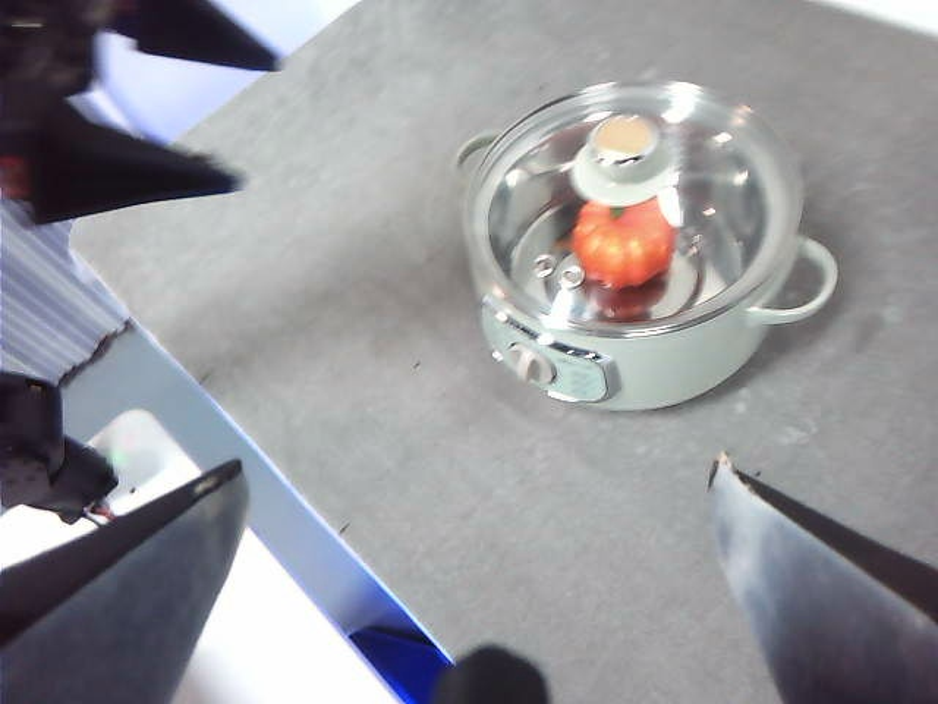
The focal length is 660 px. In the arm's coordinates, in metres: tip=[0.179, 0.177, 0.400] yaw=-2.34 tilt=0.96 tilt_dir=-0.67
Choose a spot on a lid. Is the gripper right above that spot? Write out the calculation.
Lid: pixel (726, 175)
Spot straight below the gripper: (552, 698)
Error right in the image: about 0.156 m
Error up in the image: about 0.339 m
Image right, in the arm's axes = (cos(yaw), sin(yaw)) = (cos(-2.34), sin(-2.34)) = (-0.696, -0.718)
Image up, in the arm's axes = (-sin(yaw), cos(yaw)) = (0.718, -0.696)
Move = error right * image right + error up * image up = 0.156 * (-0.696, -0.718) + 0.339 * (0.718, -0.696) = (0.135, -0.348) m
Target = tip + move = (0.179, 0.177) + (0.135, -0.348) = (0.314, -0.171) m
Length of the move = sqrt(0.135^2 + (-0.348)^2) = 0.373 m
Lined up (within 0.02 m)? 0.373 >= 0.02, so no
